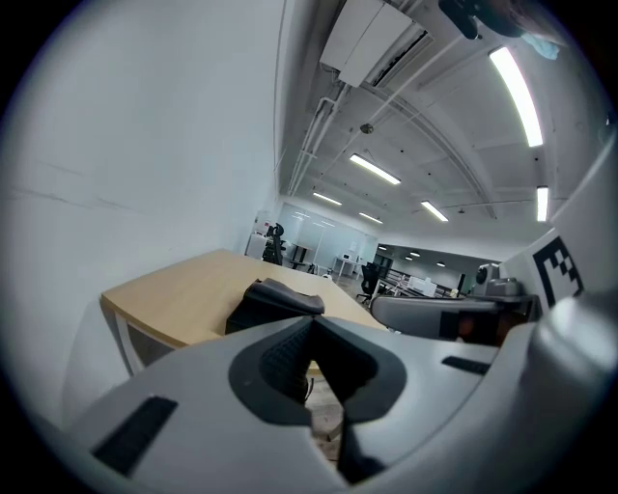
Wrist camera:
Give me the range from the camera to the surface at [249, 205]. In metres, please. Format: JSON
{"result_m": 1.712}
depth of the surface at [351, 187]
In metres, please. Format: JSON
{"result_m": 5.061}
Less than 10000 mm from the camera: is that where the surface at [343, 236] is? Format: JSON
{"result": true}
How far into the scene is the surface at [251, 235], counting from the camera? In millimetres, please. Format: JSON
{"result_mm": 2324}
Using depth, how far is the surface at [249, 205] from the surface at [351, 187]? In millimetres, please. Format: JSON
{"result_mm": 4378}
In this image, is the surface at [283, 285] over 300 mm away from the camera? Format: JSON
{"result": true}
